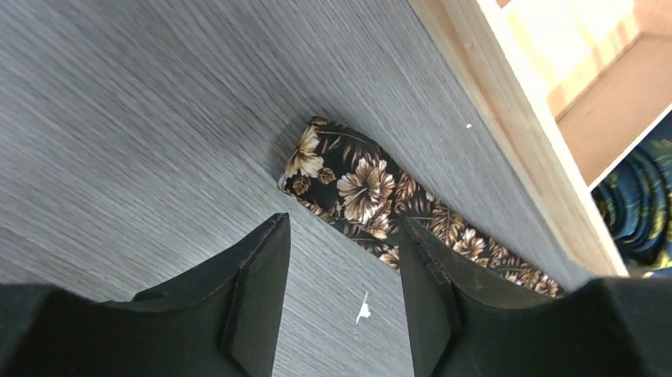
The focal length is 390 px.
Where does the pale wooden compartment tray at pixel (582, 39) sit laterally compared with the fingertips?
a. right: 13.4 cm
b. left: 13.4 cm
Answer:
a. right: 13.4 cm
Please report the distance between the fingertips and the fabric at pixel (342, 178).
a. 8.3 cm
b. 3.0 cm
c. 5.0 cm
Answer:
b. 3.0 cm
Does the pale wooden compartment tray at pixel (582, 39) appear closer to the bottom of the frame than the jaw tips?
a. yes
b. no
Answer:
b. no
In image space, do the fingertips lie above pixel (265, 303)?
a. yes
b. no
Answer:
a. yes
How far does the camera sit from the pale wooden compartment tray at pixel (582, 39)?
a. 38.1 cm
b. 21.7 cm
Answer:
b. 21.7 cm
